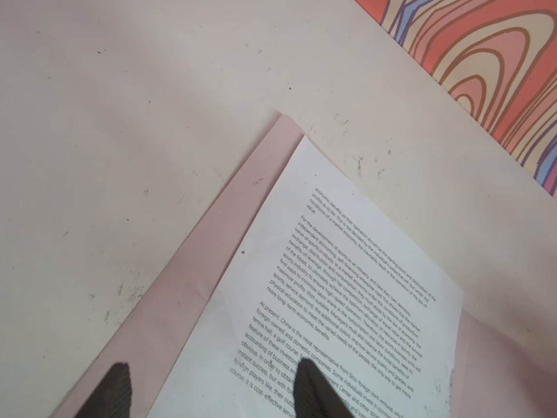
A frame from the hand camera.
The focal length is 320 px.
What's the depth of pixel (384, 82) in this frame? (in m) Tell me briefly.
About 0.401 meters.
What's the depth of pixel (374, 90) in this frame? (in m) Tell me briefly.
About 0.383 meters.
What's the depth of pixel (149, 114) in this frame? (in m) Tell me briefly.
About 0.218 meters.
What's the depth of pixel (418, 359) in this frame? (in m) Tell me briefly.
About 0.296 meters.
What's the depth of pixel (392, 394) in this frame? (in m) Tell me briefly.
About 0.269 meters.
